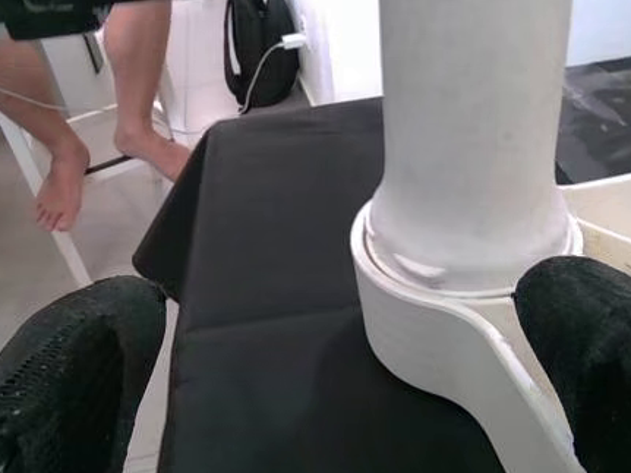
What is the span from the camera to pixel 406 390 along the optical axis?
25.9cm

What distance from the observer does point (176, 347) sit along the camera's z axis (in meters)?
0.303

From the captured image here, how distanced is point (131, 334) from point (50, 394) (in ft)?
0.069

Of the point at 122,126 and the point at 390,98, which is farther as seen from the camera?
the point at 122,126

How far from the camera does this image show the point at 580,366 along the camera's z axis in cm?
8.4

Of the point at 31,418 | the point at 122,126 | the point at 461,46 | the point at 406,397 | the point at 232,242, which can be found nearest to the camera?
the point at 31,418

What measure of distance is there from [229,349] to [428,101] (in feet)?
0.549

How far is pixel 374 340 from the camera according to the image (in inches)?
10.18

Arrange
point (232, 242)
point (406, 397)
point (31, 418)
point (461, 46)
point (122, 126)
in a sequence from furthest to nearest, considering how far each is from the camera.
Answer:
point (122, 126)
point (232, 242)
point (406, 397)
point (461, 46)
point (31, 418)

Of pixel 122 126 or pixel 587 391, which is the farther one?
pixel 122 126

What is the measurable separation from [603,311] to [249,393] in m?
0.210

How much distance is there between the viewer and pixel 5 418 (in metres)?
0.062

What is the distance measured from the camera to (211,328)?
310 mm

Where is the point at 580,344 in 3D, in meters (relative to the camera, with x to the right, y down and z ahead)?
(0.037, 0.015, 0.085)

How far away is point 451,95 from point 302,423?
0.491 ft

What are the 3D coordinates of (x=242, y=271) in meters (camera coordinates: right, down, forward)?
(-0.043, 0.020, 0.348)

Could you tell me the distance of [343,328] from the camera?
11.65 inches

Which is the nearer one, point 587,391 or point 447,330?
point 587,391

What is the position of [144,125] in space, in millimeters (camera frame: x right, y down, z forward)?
(-386, -250, 1321)

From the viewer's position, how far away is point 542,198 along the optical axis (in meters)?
0.206

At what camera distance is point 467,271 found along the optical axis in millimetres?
212

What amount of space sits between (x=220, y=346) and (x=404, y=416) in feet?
0.328

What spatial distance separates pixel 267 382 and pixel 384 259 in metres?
0.087
